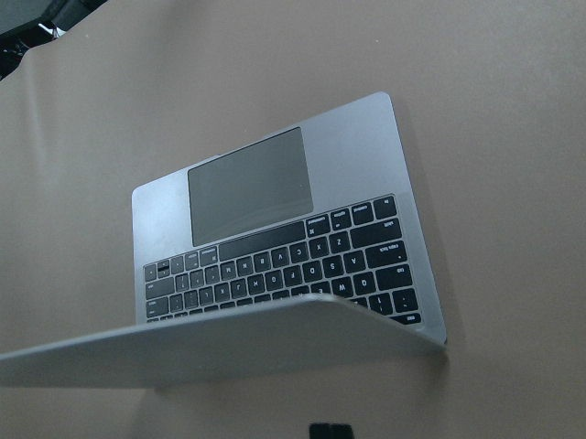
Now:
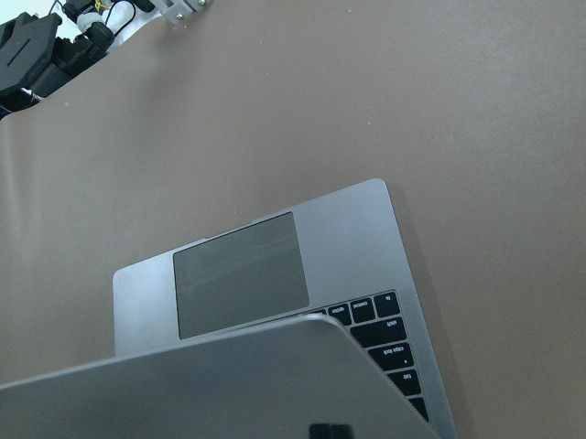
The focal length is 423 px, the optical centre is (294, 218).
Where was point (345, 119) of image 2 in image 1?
[354, 38]
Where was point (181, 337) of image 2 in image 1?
[195, 245]
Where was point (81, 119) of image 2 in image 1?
[101, 49]
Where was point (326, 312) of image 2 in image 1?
[328, 216]
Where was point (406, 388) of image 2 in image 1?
[399, 280]
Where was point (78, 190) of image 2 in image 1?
[98, 117]
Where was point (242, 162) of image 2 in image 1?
[254, 83]
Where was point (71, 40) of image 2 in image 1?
out of view
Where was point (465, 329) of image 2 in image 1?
[457, 228]
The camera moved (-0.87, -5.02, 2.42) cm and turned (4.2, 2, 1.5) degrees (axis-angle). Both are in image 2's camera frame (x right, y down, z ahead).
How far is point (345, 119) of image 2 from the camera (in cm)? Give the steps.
In image 1: (354, 38)
Lens distortion: small
Corrected for the turn = (354, 38) rotated by (-4.2, -2, -1.5) degrees = (333, 73)
Disparity in y = 73 − 119 = -46 px
Pixels from centre = 73 − 218 = -145 px
Depth = (focal length × move down − pixels from centre × move ahead) ÷ disparity = (423 × (-5.02) − (-145) × 2.42) ÷ (-46) = (-2123.46 − (-350.9)) ÷ (-46) = -1772.56 ÷ (-46) = 38.5 cm
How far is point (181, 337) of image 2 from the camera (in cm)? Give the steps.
In image 1: (195, 245)
Lens distortion: small
Corrected for the turn = (195, 245) rotated by (-4.2, -2, -1.5) degrees = (180, 280)
Disparity in y = 280 − 337 = -57 px
Pixels from centre = 280 − 218 = 62 px
Depth = (focal length × move down − pixels from centre × move ahead) ÷ disparity = (423 × (-5.02) − 62 × 2.42) ÷ (-57) = (-2123.46 − 150.04) ÷ (-57) = -2273.5 ÷ (-57) = 39.9 cm
